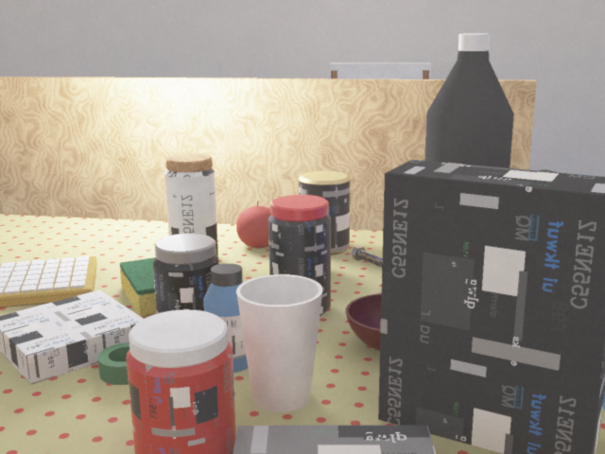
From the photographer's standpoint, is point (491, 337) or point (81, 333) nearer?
point (491, 337)

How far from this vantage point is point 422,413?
1.891 feet

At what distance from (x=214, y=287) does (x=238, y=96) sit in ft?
2.175

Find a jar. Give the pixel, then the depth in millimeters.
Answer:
[191,196], 937 millimeters

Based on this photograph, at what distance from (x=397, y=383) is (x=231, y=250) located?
19.85 inches

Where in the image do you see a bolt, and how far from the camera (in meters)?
(361, 255), 0.979 meters

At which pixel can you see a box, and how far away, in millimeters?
(63,334), 699 millimeters

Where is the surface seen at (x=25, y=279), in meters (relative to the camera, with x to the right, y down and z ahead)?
(-0.351, 0.066, 0.890)

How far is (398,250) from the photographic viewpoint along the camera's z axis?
54.9cm

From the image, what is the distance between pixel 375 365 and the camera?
0.693 meters

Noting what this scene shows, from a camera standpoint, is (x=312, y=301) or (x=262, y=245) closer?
(x=312, y=301)

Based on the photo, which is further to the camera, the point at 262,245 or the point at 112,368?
the point at 262,245

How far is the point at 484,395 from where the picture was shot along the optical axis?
1.789 ft

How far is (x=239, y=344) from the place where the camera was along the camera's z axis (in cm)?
67.5

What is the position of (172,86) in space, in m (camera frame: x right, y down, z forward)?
(-0.236, -0.255, 1.280)

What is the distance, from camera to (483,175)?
0.525 metres

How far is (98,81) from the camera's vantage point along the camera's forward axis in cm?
130.3

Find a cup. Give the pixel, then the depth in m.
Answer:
(280, 338), 0.583 m

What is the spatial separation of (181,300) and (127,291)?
0.156 metres

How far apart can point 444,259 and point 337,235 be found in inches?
18.74

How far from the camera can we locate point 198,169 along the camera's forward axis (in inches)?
36.77
